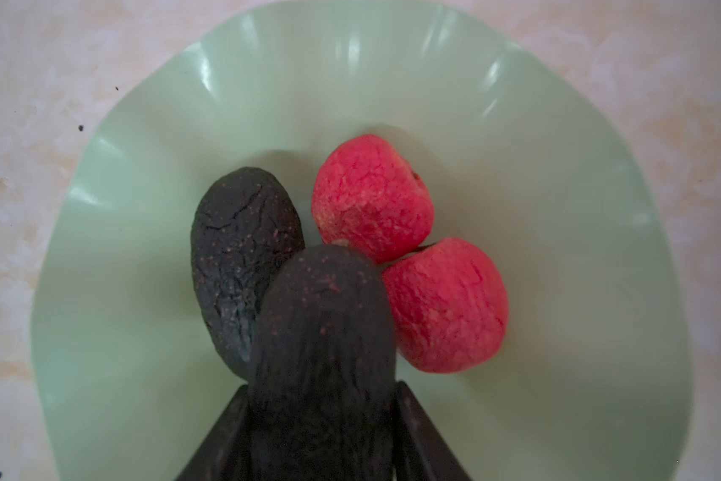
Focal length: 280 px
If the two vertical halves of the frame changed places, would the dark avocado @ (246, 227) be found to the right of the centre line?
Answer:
yes
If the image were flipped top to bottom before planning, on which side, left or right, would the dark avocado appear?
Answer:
left
